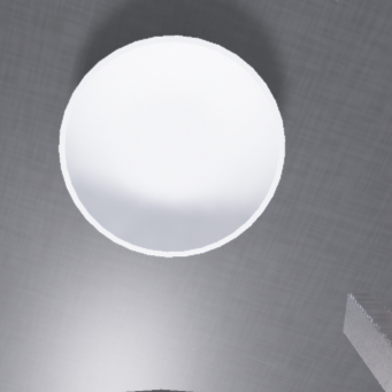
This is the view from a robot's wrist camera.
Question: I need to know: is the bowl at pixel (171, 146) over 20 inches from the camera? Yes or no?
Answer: no

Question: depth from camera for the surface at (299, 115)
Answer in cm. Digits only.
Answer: 22.9

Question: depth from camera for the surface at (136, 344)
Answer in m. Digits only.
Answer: 0.272

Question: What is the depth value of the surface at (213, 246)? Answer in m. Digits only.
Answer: 0.224

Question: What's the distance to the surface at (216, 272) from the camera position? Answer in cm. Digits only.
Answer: 25.9

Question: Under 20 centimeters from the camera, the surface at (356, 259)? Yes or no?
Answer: no

